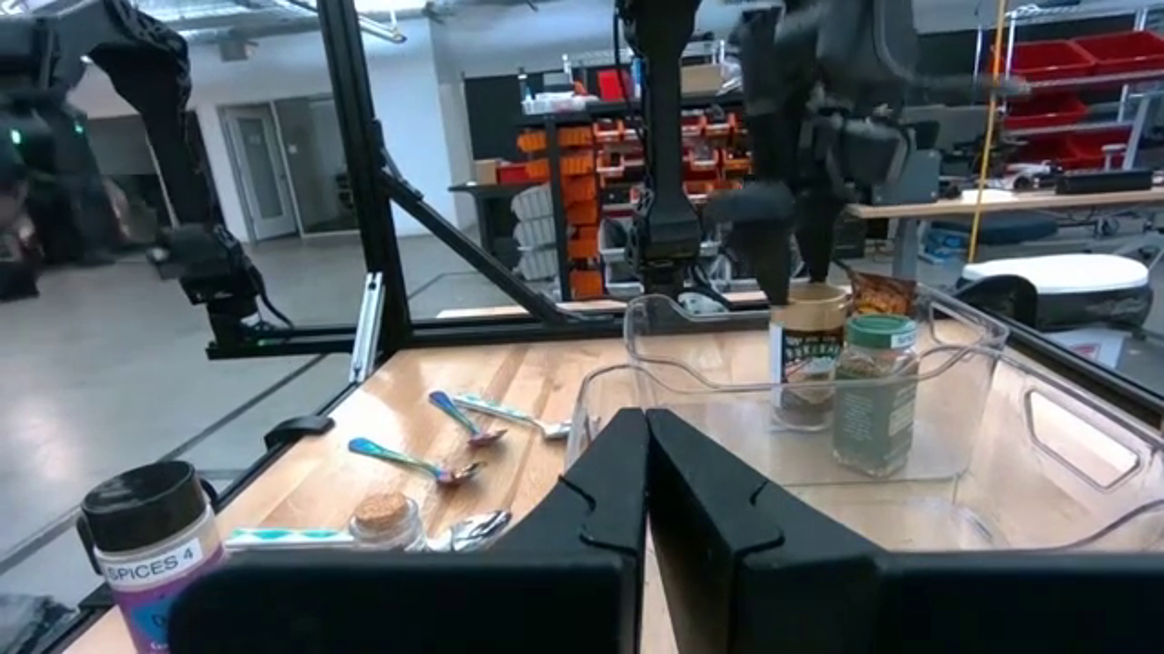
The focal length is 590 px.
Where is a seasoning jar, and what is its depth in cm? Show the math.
Location: (879, 355)
Endpoints: (872, 474), (878, 315)
Size in the image = √((878 − 872)² + (474 − 315)²) = 159 px
Actual size ≈ 11.1 cm
Distance from the camera = focal length × actual size ÷ size in the image = 590 × 11.1 ÷ 159 = 41.2 cm
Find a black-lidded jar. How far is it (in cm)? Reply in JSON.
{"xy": [148, 515], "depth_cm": 26.6}
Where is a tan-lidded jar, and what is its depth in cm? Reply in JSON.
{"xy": [806, 324], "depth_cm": 45.6}
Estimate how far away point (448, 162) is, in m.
4.791
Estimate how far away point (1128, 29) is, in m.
3.645
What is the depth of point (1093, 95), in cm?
356.4
